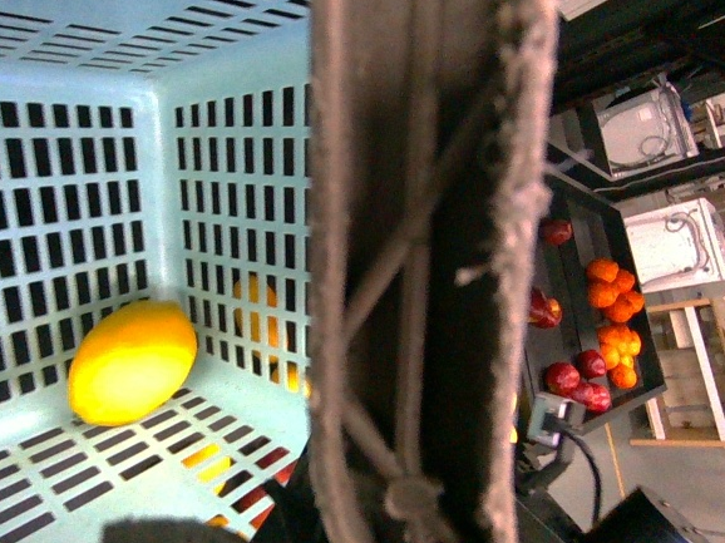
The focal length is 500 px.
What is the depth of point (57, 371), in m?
0.305
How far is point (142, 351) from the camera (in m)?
0.295
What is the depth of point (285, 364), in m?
0.307
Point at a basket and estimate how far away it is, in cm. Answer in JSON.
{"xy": [34, 473], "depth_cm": 26.8}
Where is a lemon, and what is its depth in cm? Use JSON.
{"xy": [131, 361], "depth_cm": 29.0}
